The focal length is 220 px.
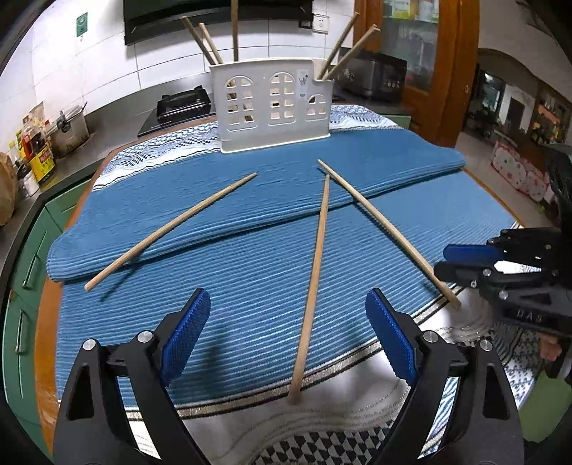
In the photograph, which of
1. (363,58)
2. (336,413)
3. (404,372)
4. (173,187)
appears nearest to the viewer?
(404,372)

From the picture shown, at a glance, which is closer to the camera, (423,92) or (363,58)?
(363,58)

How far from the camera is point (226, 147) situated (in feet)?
1.042

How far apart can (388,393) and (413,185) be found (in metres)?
0.270

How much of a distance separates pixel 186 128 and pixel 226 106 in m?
0.205

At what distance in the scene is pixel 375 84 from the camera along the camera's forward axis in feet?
2.358

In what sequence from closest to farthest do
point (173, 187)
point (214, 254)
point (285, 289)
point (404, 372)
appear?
1. point (404, 372)
2. point (285, 289)
3. point (214, 254)
4. point (173, 187)

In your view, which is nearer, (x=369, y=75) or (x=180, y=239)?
(x=180, y=239)

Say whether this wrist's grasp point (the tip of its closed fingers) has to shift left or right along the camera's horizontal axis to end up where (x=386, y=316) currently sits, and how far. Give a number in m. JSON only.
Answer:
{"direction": "right", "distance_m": 0.045}

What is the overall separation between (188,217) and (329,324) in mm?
169

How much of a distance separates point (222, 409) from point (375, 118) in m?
0.603

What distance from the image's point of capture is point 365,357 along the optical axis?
13.2 centimetres

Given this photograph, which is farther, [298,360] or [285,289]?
[285,289]

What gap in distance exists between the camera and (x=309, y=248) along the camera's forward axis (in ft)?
0.662

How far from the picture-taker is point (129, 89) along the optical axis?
0.678m

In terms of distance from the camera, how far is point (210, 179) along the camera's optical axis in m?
0.271

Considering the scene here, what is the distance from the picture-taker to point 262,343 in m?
0.142

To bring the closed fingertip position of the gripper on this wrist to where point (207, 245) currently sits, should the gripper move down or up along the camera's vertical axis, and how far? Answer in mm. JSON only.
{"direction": "up", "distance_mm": 21}

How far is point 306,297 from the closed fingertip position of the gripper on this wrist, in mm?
44

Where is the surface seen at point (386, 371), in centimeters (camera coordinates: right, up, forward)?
(7.0, -10.0, 12.3)

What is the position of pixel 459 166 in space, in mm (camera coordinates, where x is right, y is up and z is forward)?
(322, 123, 309)

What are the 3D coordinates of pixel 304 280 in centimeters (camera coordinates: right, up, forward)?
(1.3, -4.0, 17.9)

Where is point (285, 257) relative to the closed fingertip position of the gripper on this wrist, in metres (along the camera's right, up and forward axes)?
(-0.002, 0.012, 0.065)

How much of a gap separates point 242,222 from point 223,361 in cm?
12.7

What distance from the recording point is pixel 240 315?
6.17 inches

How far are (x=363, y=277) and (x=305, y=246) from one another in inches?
2.36

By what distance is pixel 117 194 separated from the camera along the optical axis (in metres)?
0.258
